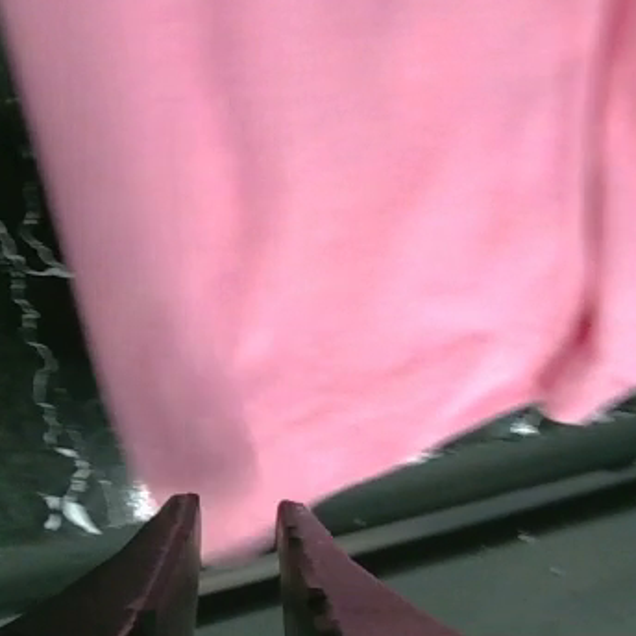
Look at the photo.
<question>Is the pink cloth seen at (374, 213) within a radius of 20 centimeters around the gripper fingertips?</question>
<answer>Yes</answer>
